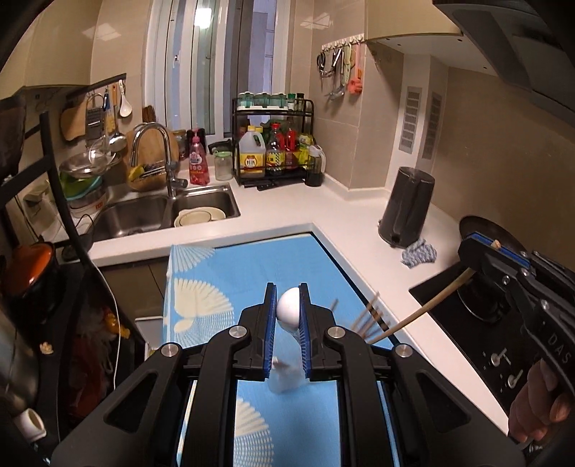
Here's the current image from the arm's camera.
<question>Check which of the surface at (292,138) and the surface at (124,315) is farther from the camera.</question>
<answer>the surface at (292,138)</answer>
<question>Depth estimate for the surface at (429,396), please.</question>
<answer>44 mm</answer>
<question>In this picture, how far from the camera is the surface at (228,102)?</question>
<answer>1024 mm</answer>
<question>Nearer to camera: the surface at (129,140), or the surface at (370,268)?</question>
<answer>the surface at (370,268)</answer>
